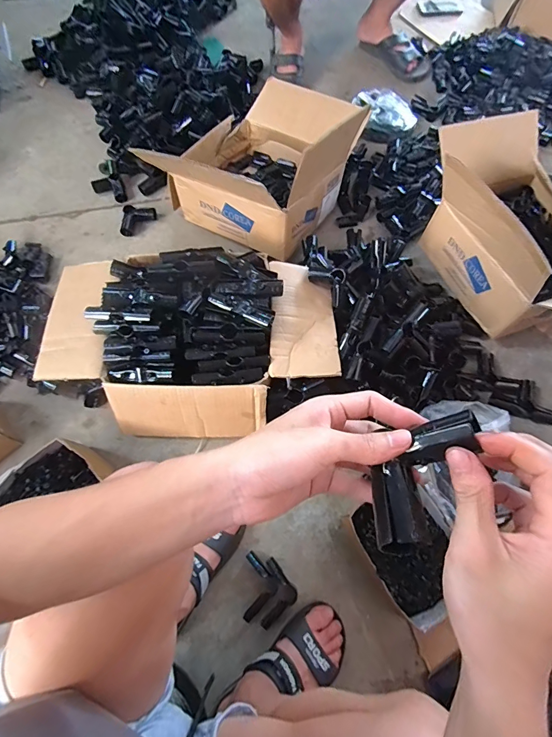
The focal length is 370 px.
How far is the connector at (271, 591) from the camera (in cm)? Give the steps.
Opposite edges: (269, 557), (269, 628)
True size ≈ 12.7 cm
Size in the image = 628 - 557 = 71 px
Depth = focal length × true size / size in the image = 370 × 12.7 / 71 = 66.2 cm
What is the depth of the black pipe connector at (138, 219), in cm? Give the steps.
Opposite edges: (121, 219), (157, 219)
True size ≈ 9.4 cm
Size in the image = 157 - 121 = 36 px
Depth = focal length × true size / size in the image = 370 × 9.4 / 36 = 96.6 cm
